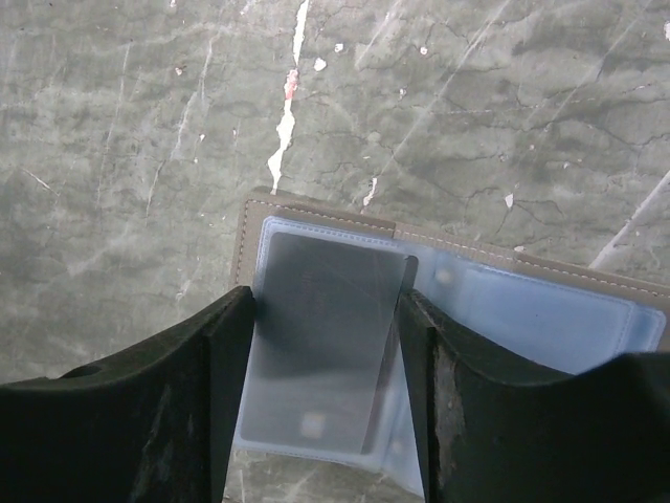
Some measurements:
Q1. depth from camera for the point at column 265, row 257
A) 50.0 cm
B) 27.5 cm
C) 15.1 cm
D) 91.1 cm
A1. C) 15.1 cm

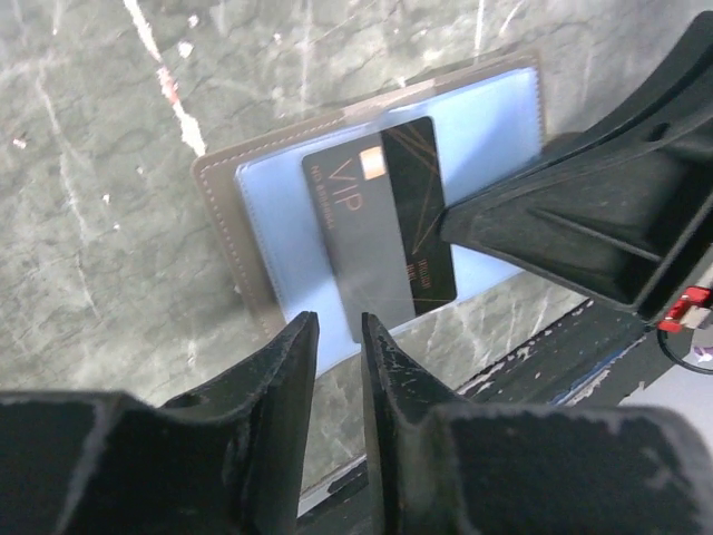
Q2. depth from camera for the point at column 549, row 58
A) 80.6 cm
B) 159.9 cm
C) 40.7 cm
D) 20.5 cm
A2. D) 20.5 cm

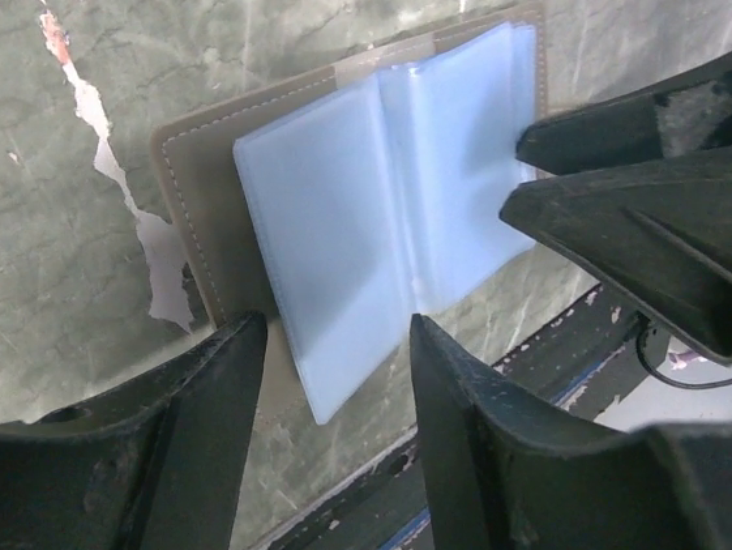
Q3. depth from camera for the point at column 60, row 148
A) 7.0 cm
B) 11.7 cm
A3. B) 11.7 cm

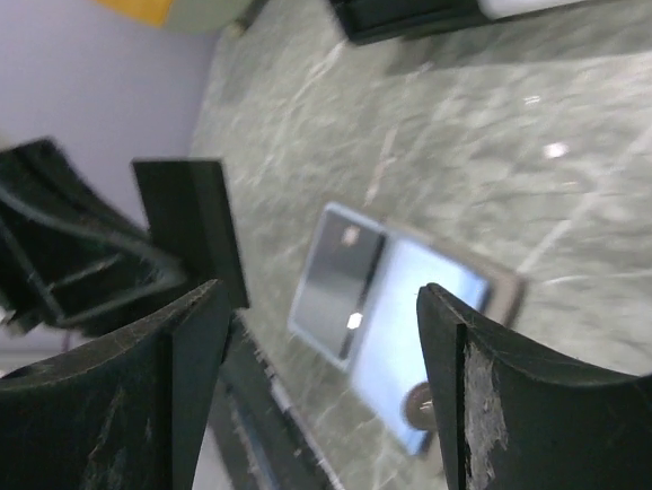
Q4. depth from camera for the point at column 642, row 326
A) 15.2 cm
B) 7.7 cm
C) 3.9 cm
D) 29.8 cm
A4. A) 15.2 cm

